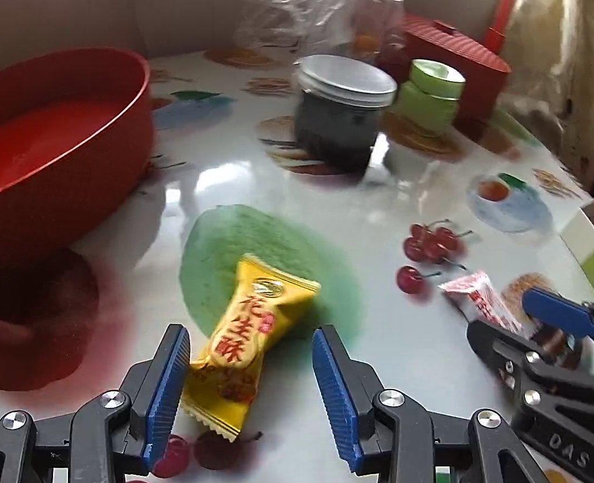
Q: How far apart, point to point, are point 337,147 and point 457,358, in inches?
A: 6.4 in.
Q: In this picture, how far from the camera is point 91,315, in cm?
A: 13.8 cm.
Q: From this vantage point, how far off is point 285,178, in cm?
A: 22.5 cm.
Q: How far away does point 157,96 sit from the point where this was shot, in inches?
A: 10.8 in.
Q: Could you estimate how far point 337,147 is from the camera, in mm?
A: 240 mm.
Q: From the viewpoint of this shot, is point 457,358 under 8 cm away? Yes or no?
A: No.
